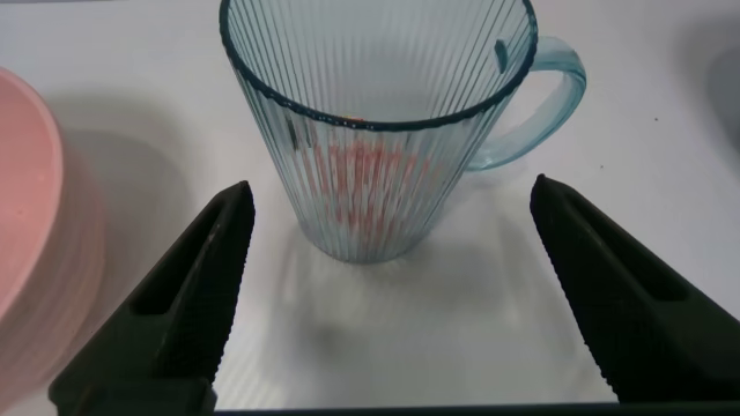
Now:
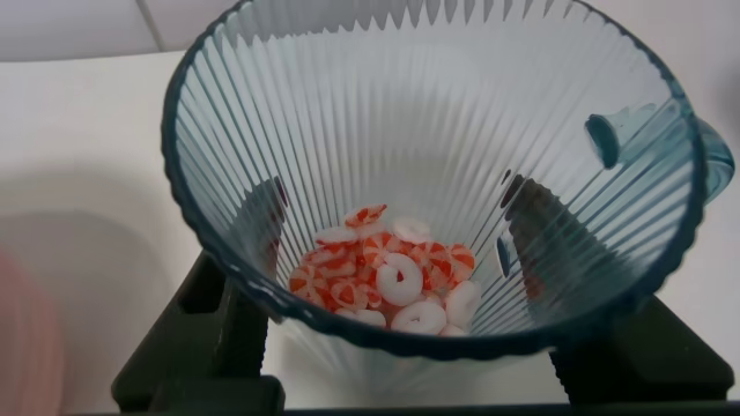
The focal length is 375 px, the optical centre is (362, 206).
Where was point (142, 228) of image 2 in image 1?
[158, 144]
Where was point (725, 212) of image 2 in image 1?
[659, 140]
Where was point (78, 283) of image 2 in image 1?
[105, 186]
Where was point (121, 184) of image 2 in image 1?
[138, 108]
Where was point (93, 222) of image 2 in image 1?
[114, 138]
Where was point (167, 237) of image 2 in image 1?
[179, 151]
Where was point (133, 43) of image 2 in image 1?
out of view
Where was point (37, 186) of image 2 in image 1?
[63, 109]
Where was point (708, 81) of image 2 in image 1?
[662, 32]
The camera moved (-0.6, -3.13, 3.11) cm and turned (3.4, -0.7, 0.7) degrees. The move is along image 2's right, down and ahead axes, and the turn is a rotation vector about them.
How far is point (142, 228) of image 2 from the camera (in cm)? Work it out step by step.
Match in image 1: (158, 144)
Lens distortion: small
With the camera's turn undone = (158, 144) rotated by (-3.4, 0.7, -0.7) degrees = (165, 169)
Shift in y = 169 − 228 = -59 px
Pixels from centre = 169 − 206 = -37 px
Depth = (focal length × move down − pixels from centre × move ahead) ÷ shift = (375 × (-3.13) − (-37) × 3.11) ÷ (-59) = (-1173.75 − (-115.07)) ÷ (-59) = -1058.68 ÷ (-59) = 17.9 cm
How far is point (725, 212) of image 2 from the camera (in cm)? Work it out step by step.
Match in image 1: (659, 140)
Lens distortion: small
With the camera's turn undone = (659, 140) rotated by (-3.4, 0.7, -0.7) degrees = (663, 159)
Shift in x = 663 − 725 = -62 px
Pixels from centre = 663 − 362 = 301 px
Depth = (focal length × move right − pixels from centre × move ahead) ÷ shift = (375 × (-0.6) − 301 × 3.11) ÷ (-62) = (-225 − 936.11) ÷ (-62) = -1161.11 ÷ (-62) = 18.7 cm
